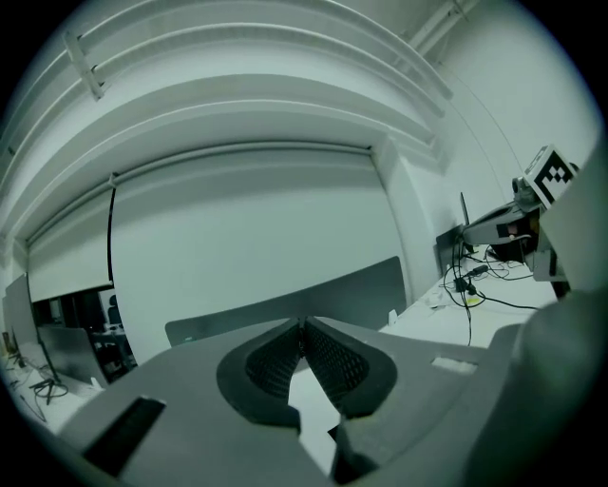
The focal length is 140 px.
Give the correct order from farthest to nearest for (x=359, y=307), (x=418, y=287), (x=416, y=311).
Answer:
(x=418, y=287) > (x=416, y=311) > (x=359, y=307)

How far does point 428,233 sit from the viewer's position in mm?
728

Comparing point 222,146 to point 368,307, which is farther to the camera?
point 222,146

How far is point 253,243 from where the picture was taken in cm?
62.1

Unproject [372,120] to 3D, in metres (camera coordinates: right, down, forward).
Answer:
(0.533, -0.960, 0.838)

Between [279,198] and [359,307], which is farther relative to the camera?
[279,198]

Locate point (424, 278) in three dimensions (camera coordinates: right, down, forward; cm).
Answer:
(80.9, 22.4, 78.8)

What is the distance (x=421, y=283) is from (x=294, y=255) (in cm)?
89.0

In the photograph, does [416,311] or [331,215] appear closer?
[416,311]

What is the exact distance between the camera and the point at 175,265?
0.51 meters

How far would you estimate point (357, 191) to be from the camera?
33.74 inches

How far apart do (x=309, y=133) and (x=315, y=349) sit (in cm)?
98.4

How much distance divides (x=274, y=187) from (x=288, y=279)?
45.7 cm

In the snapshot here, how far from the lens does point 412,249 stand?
2.786 ft

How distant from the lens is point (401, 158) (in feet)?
2.58

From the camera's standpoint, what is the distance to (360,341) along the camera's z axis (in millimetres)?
64

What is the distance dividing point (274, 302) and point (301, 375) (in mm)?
241

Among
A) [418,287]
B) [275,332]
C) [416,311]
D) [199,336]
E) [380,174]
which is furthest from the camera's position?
[380,174]

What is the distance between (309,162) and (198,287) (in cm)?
87.4

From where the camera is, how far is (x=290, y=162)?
0.75 metres

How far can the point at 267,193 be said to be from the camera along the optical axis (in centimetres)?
68.0

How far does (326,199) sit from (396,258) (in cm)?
47.0

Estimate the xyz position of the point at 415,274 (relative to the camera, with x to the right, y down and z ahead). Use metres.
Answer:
(0.782, 0.207, 0.846)
